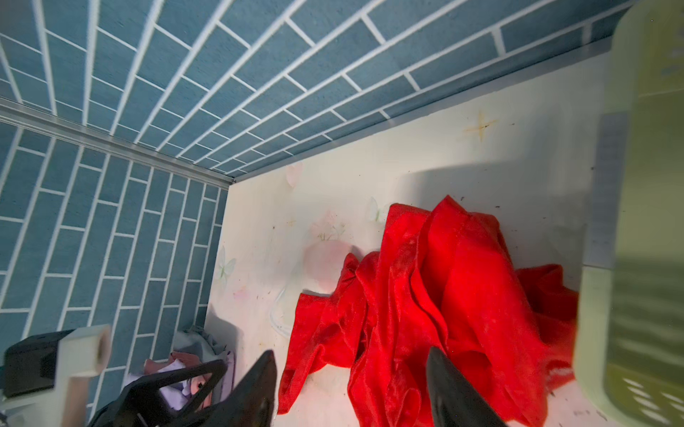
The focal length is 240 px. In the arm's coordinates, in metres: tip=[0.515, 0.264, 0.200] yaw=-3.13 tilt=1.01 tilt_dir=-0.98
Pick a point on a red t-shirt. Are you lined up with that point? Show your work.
Red t-shirt: at (444, 295)
Going straight down, the gripper lands at: (446, 333)
Error right in the picture ≈ 0.003 m
Error up in the picture ≈ 0.025 m
Picture right, in the arm's axes = (cos(yaw), sin(yaw)) = (cos(-3.13), sin(-3.13)) = (-1.000, -0.012)
Picture up, in the arm's axes = (-sin(yaw), cos(yaw)) = (0.012, -1.000)
Move = error right × picture right + error up × picture up = 0.003 × (-1.000, -0.012) + 0.025 × (0.012, -1.000) = (-0.003, -0.025) m
Target = tip + move = (0.515, 0.264) + (-0.003, -0.025) = (0.512, 0.239) m
Distance to move = √((-0.003)² + (-0.025)²) = 0.025 m
Lined up (within 0.02 m)? 0.025 ≥ 0.02, so no
